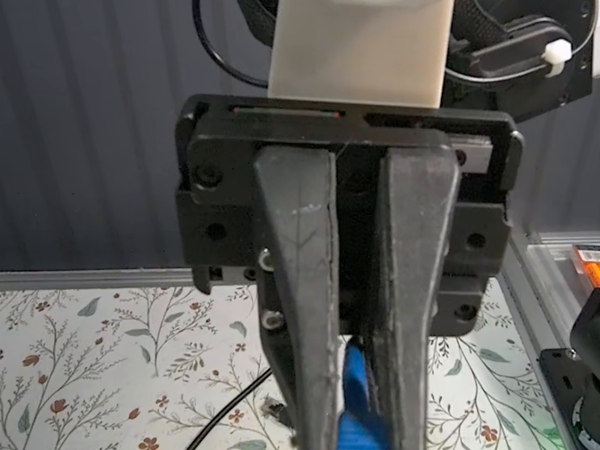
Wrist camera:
How far does the camera sit from the spot at pixel (408, 258) in mm? 122
Answer this for the image: the spot at pixel (287, 221) closer to the camera than the spot at pixel (568, 382)? yes
In this picture, how far from the camera is the spot at pixel (5, 238) in mm? 772
